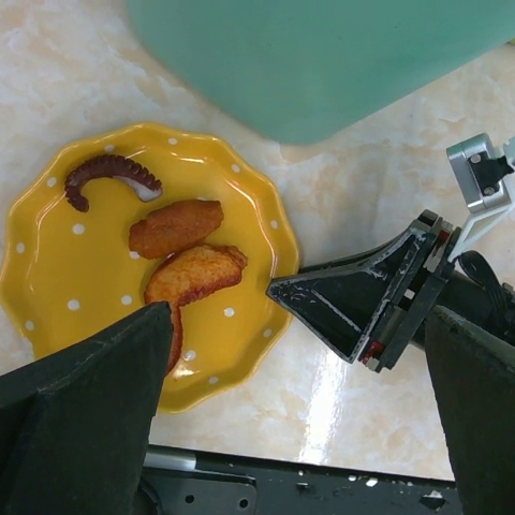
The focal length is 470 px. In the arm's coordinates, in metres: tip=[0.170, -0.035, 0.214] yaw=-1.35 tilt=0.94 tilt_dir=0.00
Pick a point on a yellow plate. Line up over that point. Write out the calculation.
Yellow plate: pixel (73, 279)
Spot straight below the gripper: (216, 294)
Gap right in the image ~ -0.096 m
Gap up in the image ~ 0.011 m
Image right, in the arm's axes = (cos(yaw), sin(yaw)) = (cos(-1.35), sin(-1.35)) = (0.219, -0.976)
Image up, in the arm's axes = (-sin(yaw), cos(yaw)) = (0.976, 0.219)
Move = gap right * image right + gap up * image up = -0.096 * (0.219, -0.976) + 0.011 * (0.976, 0.219) = (-0.010, 0.096) m
Goal = tip + move = (0.170, -0.035) + (-0.010, 0.096) = (0.160, 0.061) m
Length of the move = sqrt((-0.010)**2 + 0.096**2) = 0.097 m
Lined up to begin with (within 0.02 m)? 0.097 >= 0.02, so no
